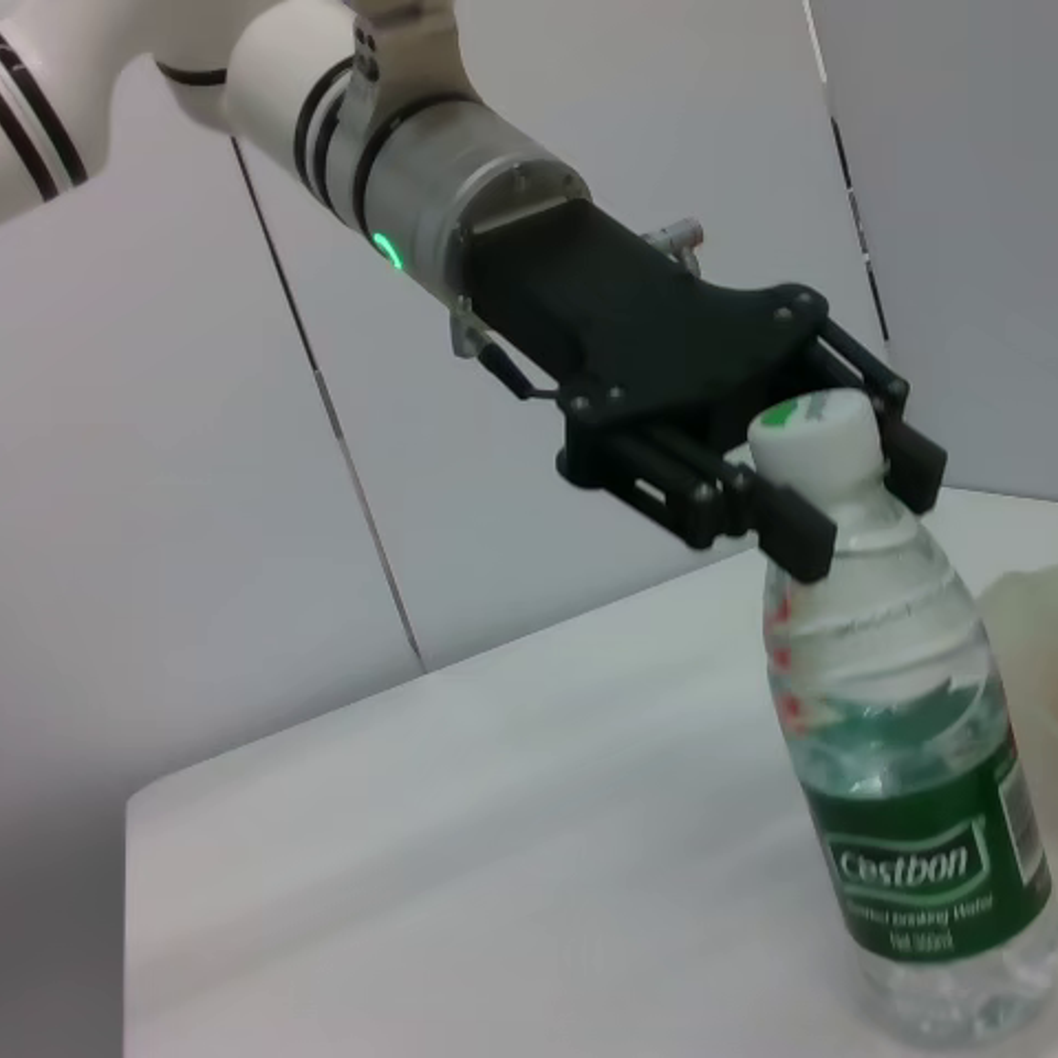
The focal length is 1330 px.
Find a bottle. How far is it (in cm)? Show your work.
Pixel: (884, 677)
Edge pixels: (789, 751), (1001, 688)
Span in pixels = √((1001 - 789)² + (751 - 688)²) = 221 px
Real span ≈ 6.0 cm
Distance from the camera = focal length × real span / span in pixels = 1330 × 6.0 / 221 = 36.1 cm
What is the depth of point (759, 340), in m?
0.365
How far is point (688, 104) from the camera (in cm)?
96.0
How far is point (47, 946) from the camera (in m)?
0.855
